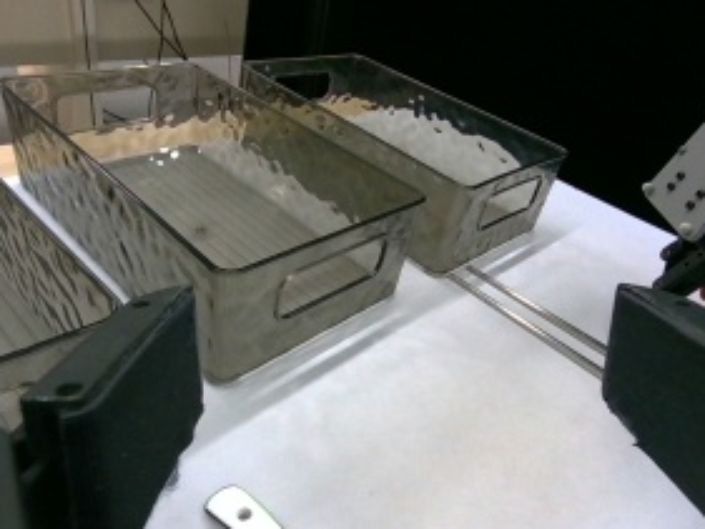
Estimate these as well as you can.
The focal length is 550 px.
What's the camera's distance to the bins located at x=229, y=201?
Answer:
43.6 centimetres.
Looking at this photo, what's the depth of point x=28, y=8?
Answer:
112.3 centimetres.
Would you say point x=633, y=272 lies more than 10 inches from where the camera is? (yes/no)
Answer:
Yes.
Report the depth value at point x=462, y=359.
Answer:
33.6 centimetres.
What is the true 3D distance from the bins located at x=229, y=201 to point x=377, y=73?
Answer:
24.3 centimetres.
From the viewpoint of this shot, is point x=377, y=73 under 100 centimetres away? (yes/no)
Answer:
Yes.
